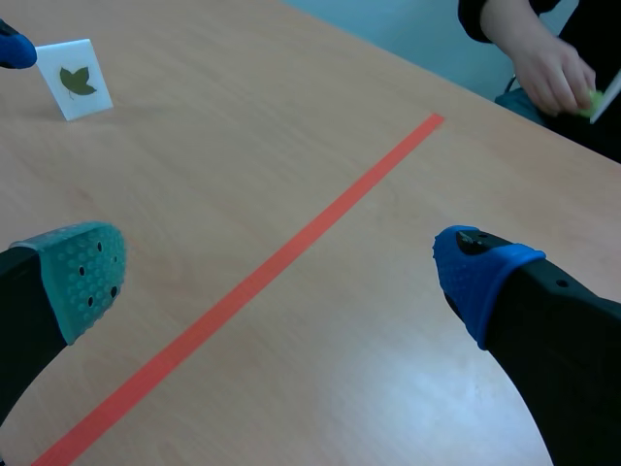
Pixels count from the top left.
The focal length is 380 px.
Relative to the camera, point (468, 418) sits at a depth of 31.9cm.
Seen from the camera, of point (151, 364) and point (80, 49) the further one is point (80, 49).
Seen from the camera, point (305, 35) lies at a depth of 67.0cm.
